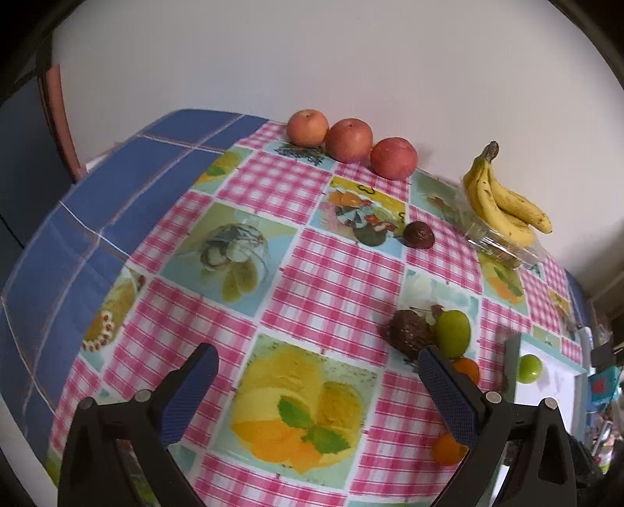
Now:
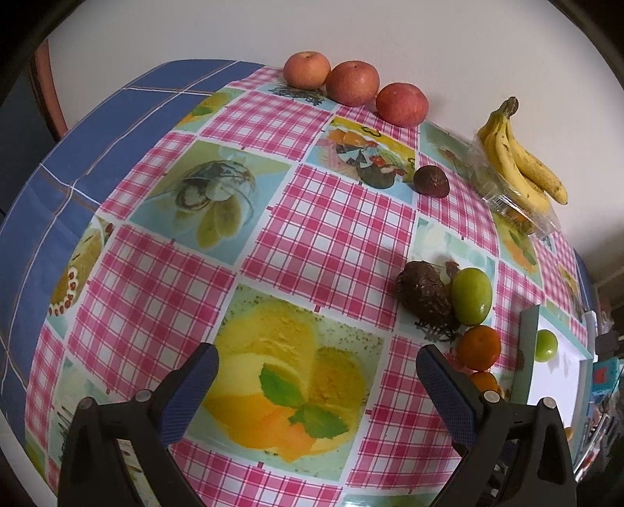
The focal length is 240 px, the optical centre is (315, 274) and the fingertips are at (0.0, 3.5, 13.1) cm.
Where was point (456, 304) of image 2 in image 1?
[440, 342]
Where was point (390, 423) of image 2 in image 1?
[385, 441]
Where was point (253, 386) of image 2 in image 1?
[273, 412]
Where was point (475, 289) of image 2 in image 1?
[455, 329]
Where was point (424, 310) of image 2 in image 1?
[411, 349]
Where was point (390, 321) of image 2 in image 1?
[383, 359]
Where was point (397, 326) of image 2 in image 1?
[388, 363]
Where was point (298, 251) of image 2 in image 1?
[306, 305]
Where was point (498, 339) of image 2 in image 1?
[482, 367]
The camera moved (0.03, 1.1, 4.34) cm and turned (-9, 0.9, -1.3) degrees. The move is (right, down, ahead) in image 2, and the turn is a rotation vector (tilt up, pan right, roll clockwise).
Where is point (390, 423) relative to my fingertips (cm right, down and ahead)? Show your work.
Match in image 1: (385, 441)
Lens distortion: too large to triangulate
Depth ≈ 14.3 cm
Right of the camera ≈ 5.4 cm
Down from the camera ≈ 10.8 cm
From the fingertips = (right, down, depth) - fingertips = (5.4, 10.8, 14.3) - (0.0, 3.5, 13.1) = (5.4, 7.3, 1.2) cm
Between the fingers? no
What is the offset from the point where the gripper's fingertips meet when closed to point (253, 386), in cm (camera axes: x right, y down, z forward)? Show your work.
Match in image 1: (273, 412)
Lens distortion: too large to triangulate
Depth ≈ 13.7 cm
Right of the camera ≈ -3.9 cm
Down from the camera ≈ 7.1 cm
From the fingertips = (right, down, depth) - fingertips = (-3.9, 7.1, 13.7) - (0.0, 3.5, 13.1) = (-3.9, 3.6, 0.6) cm
Between the fingers? no
